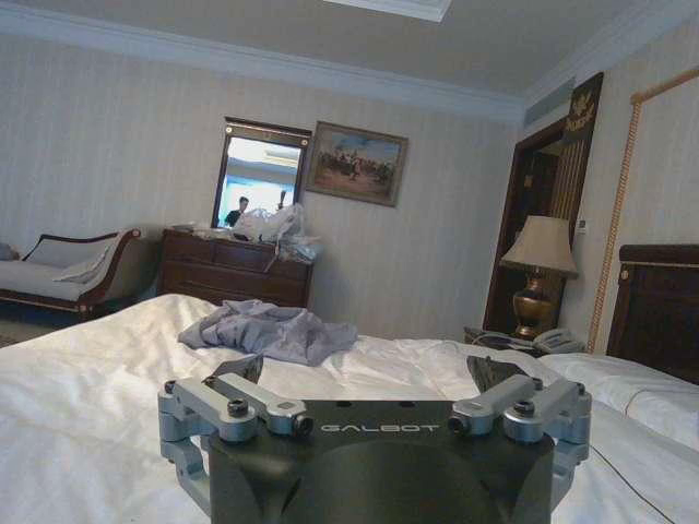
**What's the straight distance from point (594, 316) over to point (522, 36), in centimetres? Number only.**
183.4

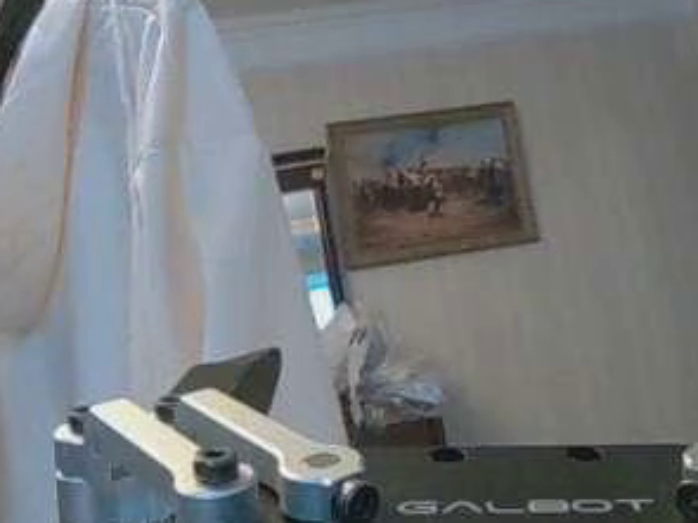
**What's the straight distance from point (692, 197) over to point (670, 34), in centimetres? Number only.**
75.2

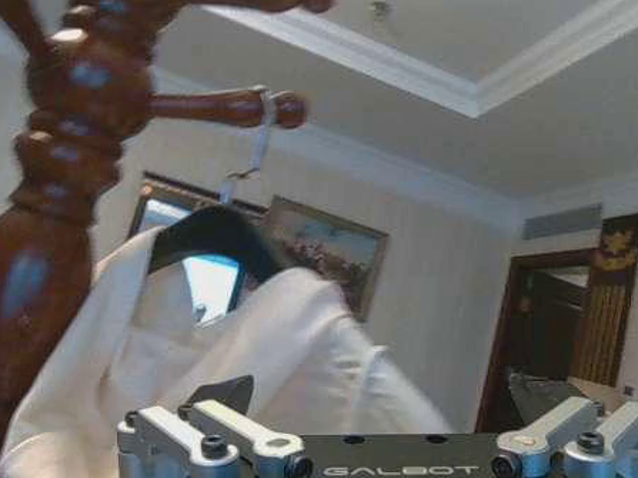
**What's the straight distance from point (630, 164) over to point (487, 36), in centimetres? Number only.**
118.3

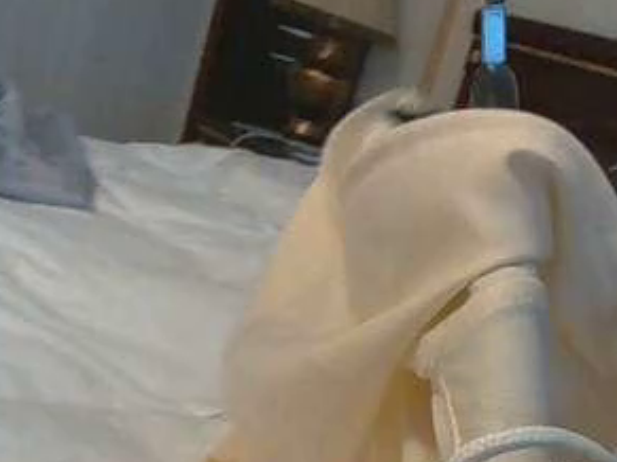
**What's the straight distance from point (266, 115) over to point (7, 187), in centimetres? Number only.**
282.9

